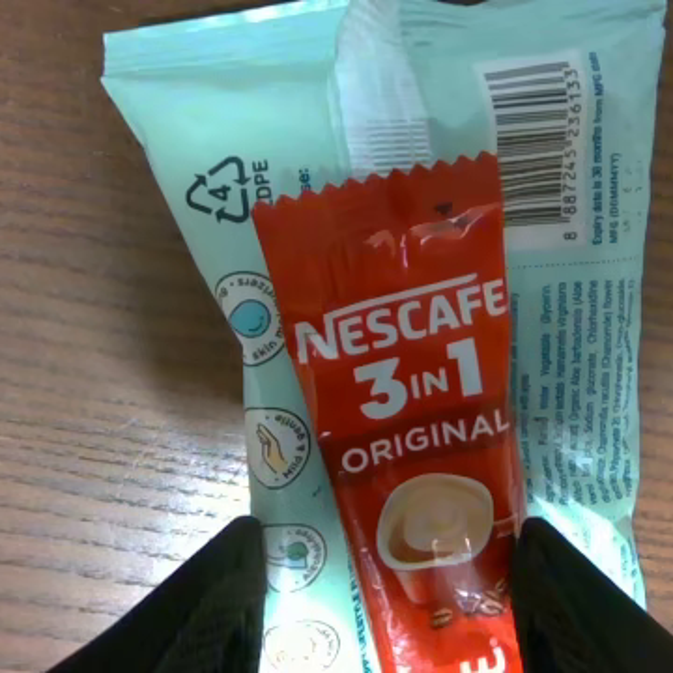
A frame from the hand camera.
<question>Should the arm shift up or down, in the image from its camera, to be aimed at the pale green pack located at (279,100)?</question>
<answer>up</answer>
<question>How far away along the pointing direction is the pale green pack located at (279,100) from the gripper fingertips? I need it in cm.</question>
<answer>1.6</answer>
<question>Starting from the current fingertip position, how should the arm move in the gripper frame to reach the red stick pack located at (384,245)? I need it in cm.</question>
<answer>right by 0.1, up by 4.8, forward by 0.5</answer>
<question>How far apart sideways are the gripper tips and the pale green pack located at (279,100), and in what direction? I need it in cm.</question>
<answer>left by 1.3</answer>
